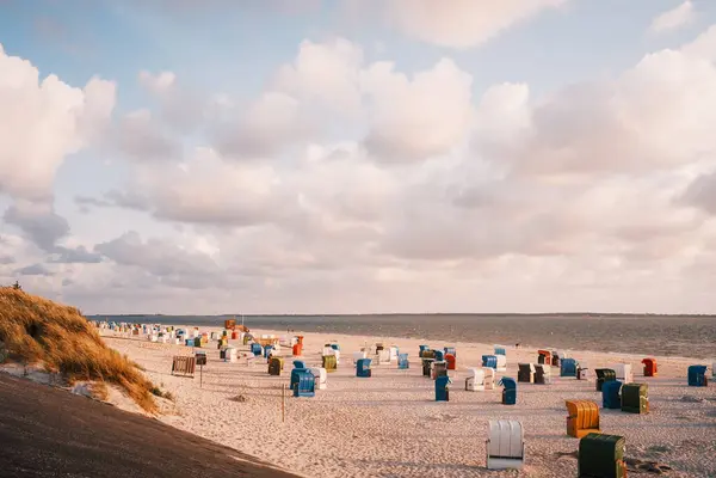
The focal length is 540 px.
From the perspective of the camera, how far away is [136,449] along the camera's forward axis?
9.09 m

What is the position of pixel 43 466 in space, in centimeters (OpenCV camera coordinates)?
(-378, 273, 647)

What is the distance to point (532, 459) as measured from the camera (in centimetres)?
1390

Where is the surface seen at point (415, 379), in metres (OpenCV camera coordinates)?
(3.22, 7.81, 30.00)

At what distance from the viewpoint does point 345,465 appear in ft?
42.0

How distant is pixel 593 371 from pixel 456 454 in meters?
24.6

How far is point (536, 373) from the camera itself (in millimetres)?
28297

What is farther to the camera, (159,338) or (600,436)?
(159,338)

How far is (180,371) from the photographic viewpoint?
27.3 meters

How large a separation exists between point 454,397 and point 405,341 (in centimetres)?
5387

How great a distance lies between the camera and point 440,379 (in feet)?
77.5

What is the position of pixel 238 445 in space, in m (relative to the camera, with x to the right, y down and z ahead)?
(-3.02, 5.18, 13.54)

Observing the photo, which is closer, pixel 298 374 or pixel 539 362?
pixel 298 374

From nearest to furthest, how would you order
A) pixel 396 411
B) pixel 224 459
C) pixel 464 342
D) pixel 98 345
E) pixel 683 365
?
pixel 224 459
pixel 98 345
pixel 396 411
pixel 683 365
pixel 464 342

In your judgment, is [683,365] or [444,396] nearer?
[444,396]

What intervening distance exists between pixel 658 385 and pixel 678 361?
19175mm

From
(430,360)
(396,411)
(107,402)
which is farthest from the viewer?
(430,360)

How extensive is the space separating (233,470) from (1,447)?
13.4 feet

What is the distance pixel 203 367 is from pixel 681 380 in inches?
1077

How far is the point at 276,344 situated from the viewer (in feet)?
157

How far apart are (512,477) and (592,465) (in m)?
1.82

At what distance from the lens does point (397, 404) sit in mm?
22234

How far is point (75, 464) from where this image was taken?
23.0 feet
